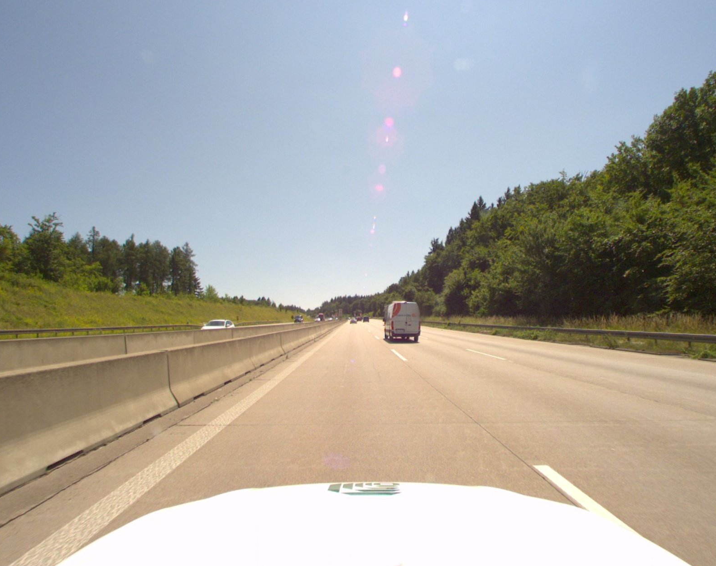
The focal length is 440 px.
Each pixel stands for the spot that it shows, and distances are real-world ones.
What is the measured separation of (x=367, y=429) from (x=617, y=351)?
18.0 meters

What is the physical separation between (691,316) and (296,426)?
21.5 metres

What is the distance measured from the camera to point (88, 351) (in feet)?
38.6

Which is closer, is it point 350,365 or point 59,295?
point 350,365

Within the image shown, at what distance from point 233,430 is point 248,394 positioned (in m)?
3.13

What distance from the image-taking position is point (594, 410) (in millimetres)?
7270

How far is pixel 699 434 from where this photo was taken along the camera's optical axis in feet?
18.7

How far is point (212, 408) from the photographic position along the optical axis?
792 cm

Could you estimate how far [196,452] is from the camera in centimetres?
512

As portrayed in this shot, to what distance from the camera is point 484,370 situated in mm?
13077

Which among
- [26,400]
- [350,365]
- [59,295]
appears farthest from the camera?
[59,295]

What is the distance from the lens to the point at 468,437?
5.73m

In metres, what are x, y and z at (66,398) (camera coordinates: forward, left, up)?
(4.88, 3.30, -1.30)

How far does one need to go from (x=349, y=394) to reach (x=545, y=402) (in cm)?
385

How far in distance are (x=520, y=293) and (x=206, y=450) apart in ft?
136

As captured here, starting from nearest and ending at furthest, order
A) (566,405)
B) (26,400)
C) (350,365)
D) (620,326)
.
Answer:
(26,400) < (566,405) < (350,365) < (620,326)

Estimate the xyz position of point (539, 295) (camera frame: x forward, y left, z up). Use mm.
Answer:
(41252, -17042, -1288)

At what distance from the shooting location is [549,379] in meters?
11.3

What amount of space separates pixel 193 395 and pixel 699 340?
61.5 feet

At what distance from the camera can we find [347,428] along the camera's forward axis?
6.21 metres

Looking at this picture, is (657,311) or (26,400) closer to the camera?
(26,400)

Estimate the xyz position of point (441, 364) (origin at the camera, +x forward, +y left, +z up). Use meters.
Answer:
(15.02, -2.89, -2.82)

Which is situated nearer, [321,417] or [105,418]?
[105,418]
